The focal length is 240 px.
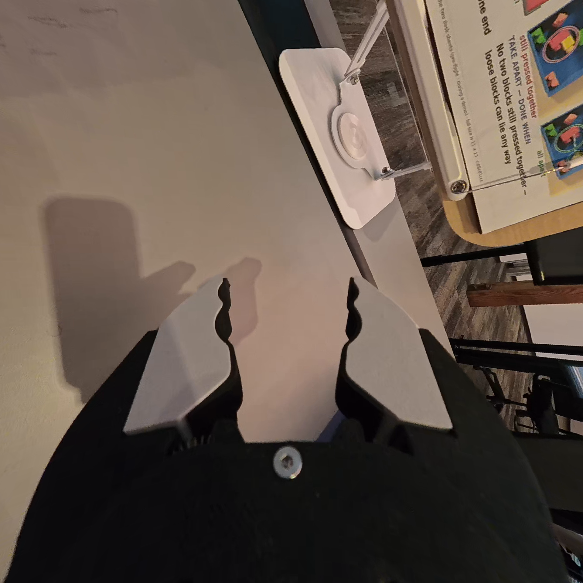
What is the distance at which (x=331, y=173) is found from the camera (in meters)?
0.319

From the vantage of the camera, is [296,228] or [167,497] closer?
[167,497]

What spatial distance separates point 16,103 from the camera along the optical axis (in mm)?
149

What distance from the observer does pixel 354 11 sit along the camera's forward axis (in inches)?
67.13

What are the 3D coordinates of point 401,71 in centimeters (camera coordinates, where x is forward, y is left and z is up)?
(208.4, -93.8, 187.7)

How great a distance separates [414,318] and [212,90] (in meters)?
0.433

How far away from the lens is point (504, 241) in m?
0.241

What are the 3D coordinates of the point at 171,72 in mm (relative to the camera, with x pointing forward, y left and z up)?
(206, 101, 185)

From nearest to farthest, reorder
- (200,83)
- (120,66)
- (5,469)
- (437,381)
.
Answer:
1. (437,381)
2. (5,469)
3. (120,66)
4. (200,83)

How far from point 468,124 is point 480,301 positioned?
3003 millimetres

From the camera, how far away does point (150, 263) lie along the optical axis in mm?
189

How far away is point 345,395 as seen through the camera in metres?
0.073

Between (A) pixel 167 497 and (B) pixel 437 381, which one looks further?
(B) pixel 437 381

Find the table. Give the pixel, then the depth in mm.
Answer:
(158,126), 198 mm

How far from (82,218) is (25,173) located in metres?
0.035

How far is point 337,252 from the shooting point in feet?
1.061

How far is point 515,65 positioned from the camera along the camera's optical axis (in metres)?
0.182

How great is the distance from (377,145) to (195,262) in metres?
0.353
